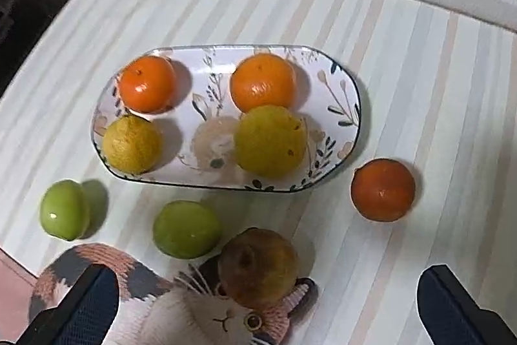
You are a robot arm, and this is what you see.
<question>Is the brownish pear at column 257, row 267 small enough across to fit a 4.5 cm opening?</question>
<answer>no</answer>
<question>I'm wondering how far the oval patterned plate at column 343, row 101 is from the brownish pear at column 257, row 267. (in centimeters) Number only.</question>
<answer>17.8</answer>
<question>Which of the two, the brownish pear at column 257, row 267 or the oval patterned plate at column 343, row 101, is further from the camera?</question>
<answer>oval patterned plate</answer>
